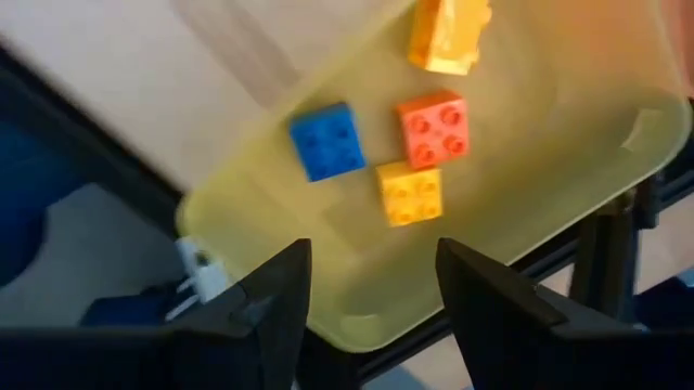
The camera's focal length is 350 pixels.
how far up or down should you move the gripper, in its own frame, to line up on the yellow bin at (572,87)? (Unit: centimeters) Answer in a sentence.
Looking through the wrist camera, the vertical separation between the gripper's forward line and the yellow bin at (572,87) is 4.4 cm up.

Would you say the end effector should go up or down, in its camera view, to point directly at the small red studded block at (435,114)? Answer in a sentence.
In the camera picture, the jaws need to travel toward the small red studded block at (435,114) by going up.

how far forward along the approach axis is the small red studded block at (435,114) relative to the finger tips
(Unit: centimeters) Answer in a sentence.
Measured along the approach axis, the fingertips are short of the small red studded block at (435,114) by 8.5 cm.

What's the sideways correction so the jaws line up with the yellow bin at (572,87)? (Unit: centimeters) Answer in a sentence.
The side offset from the fingertips to the yellow bin at (572,87) works out to 11.3 cm to the right.

If we only count the gripper's forward direction, how far is the yellow bin at (572,87) from the fingertips? (Unit: centimeters) Answer in a sentence.
The remaining forward travel before the fingers are even with the yellow bin at (572,87) is 10.5 cm.

